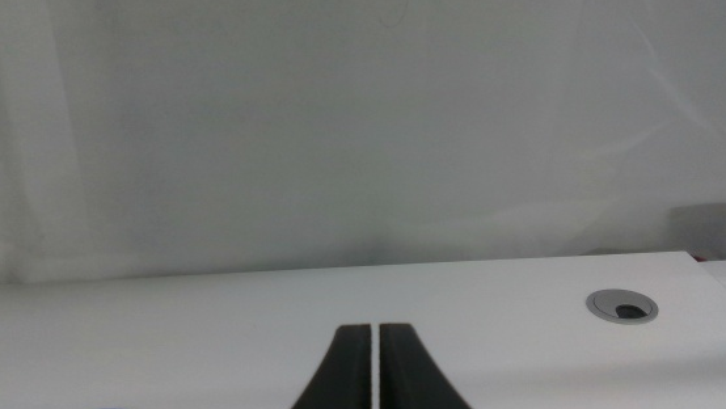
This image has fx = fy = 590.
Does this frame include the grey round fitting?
Yes
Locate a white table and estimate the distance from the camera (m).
(199, 341), 0.482 metres
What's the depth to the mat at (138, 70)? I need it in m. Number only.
Not in view
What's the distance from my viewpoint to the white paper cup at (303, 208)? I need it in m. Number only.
Not found
